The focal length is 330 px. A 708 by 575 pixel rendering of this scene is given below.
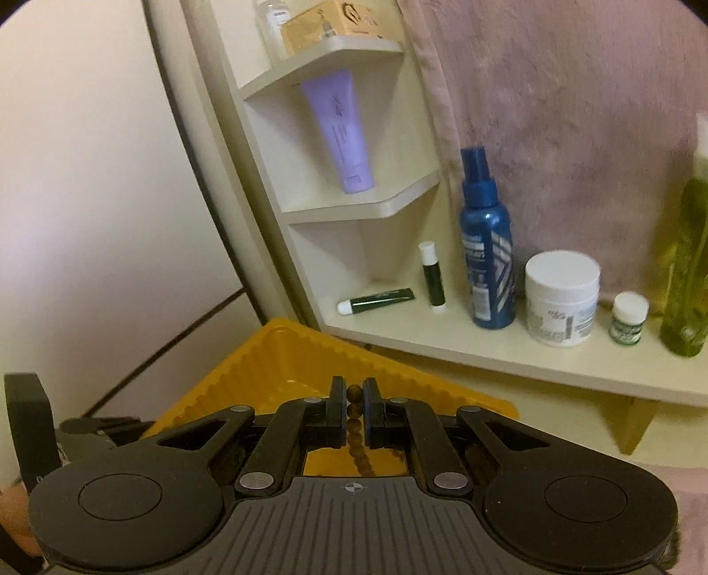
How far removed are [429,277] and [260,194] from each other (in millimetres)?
278

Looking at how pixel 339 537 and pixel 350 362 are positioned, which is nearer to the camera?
pixel 339 537

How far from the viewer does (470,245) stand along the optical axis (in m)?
0.242

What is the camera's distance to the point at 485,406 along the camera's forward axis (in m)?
0.253

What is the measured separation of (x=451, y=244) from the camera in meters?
0.319

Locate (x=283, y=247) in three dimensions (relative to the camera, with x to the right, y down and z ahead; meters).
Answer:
(-0.109, -0.088, 0.493)

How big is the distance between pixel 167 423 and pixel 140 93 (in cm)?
43.8

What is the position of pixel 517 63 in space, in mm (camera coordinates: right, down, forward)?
(119, -177, 172)

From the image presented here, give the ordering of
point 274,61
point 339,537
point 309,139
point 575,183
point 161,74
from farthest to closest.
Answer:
point 161,74 > point 309,139 > point 274,61 > point 575,183 > point 339,537

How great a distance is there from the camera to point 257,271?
19.34 inches

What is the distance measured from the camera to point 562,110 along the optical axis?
0.174 m

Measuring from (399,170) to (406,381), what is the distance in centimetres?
20.0

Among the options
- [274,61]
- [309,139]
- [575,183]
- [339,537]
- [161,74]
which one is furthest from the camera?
[161,74]

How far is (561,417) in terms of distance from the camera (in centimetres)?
27.2

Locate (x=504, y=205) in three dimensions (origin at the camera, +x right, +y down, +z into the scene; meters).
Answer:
(0.115, -0.076, 0.230)

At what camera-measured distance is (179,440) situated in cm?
6.8

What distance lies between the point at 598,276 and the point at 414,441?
0.707 feet

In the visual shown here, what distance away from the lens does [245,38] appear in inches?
8.77

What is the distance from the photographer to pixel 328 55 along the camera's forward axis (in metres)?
0.183

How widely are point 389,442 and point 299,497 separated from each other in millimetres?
43

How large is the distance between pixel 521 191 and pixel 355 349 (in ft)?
0.677

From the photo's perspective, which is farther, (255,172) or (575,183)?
(255,172)

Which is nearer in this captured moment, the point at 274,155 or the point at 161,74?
the point at 274,155
